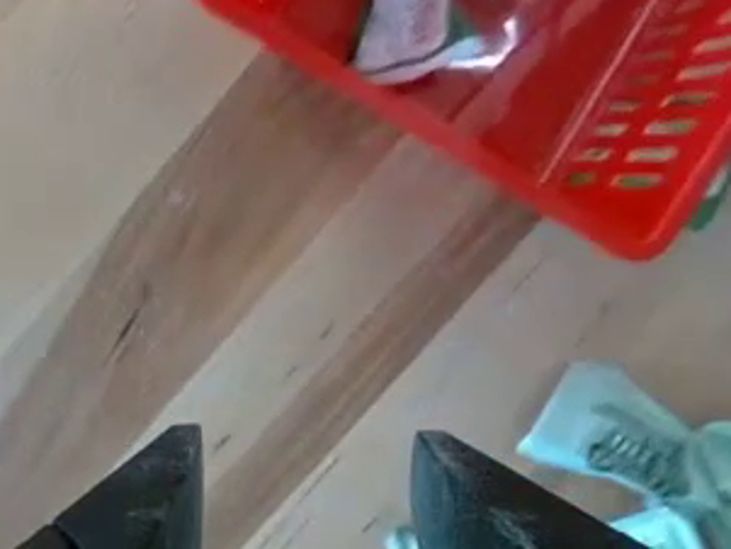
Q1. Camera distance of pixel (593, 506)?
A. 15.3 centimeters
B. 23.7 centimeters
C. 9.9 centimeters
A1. B.

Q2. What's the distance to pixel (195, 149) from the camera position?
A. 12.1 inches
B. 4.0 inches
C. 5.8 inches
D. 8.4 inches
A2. D.

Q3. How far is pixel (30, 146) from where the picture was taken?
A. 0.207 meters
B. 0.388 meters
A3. A.

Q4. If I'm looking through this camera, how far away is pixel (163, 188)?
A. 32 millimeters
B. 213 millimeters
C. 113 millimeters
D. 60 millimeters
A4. B.

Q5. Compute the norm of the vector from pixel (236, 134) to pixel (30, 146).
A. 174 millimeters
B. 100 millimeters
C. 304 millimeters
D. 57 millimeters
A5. D.

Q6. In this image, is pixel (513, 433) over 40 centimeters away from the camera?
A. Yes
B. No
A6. B.

